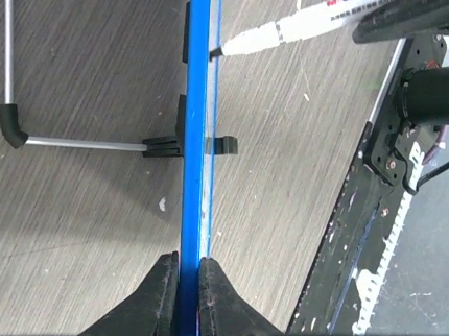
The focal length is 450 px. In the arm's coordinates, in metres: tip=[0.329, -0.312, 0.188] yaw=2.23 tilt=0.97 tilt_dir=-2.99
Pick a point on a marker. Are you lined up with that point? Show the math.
Marker: pixel (341, 9)
Spot straight below the gripper: (33, 222)
Offset right in the image ≈ 0.048 m
Offset up in the image ≈ 0.086 m
Image right, in the arm's axes = (cos(yaw), sin(yaw)) = (cos(2.23), sin(2.23)) = (-0.612, 0.790)
Image up, in the arm's axes = (-sin(yaw), cos(yaw)) = (-0.790, -0.612)
Move = offset right * image right + offset up * image up = 0.048 * (-0.612, 0.790) + 0.086 * (-0.790, -0.612) = (-0.097, -0.015) m
Goal = tip + move = (0.329, -0.312) + (-0.097, -0.015) = (0.232, -0.327) m
Distance to move = sqrt((-0.097)^2 + (-0.015)^2) = 0.098 m
Lined up (within 0.02 m)? 0.098 >= 0.02, so no
